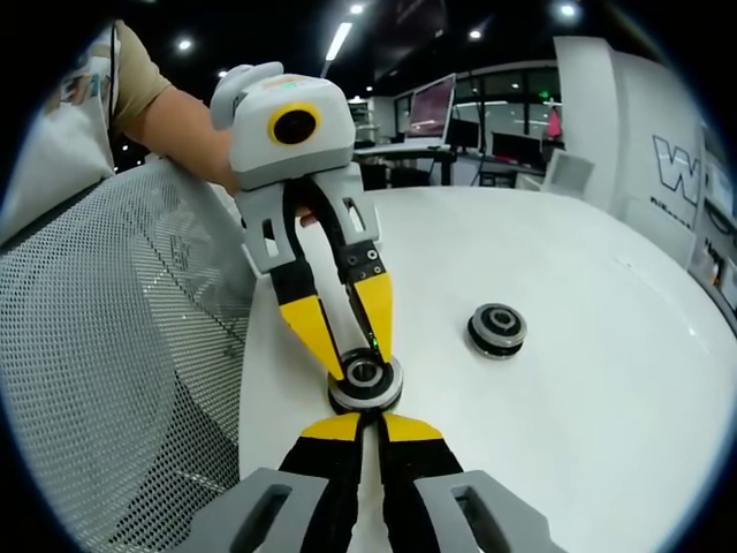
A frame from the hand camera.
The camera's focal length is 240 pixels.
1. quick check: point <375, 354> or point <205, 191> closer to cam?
point <375, 354>
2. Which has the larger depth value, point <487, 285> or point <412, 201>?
point <412, 201>
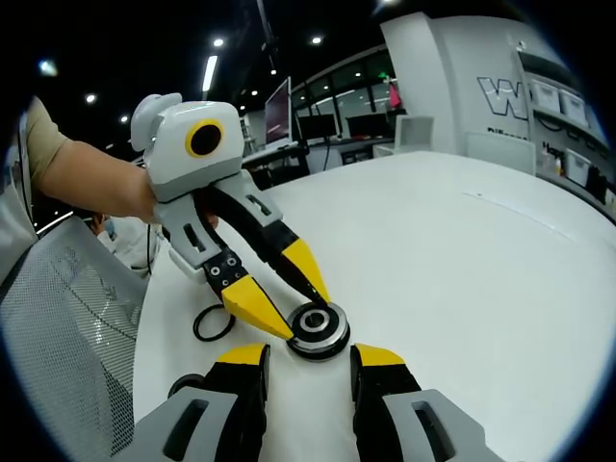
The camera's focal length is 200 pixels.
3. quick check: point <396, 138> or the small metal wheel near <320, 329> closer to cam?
the small metal wheel near <320, 329>
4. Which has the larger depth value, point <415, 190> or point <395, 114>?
point <395, 114>
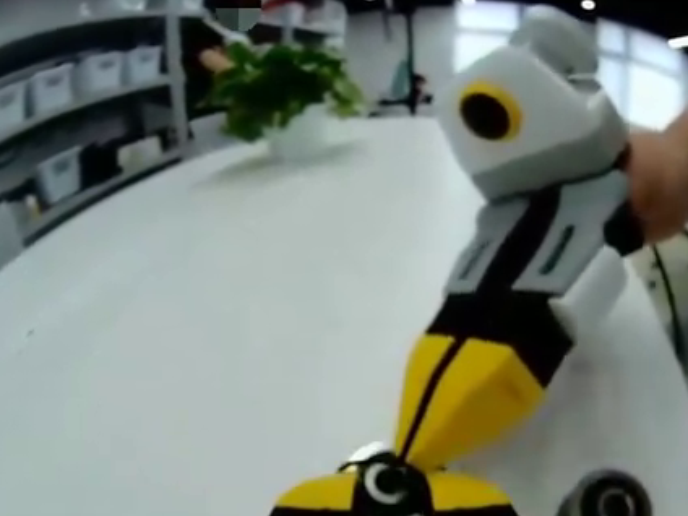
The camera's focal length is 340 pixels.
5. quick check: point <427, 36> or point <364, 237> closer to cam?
point <364, 237>
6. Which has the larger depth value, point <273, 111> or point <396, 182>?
point <273, 111>
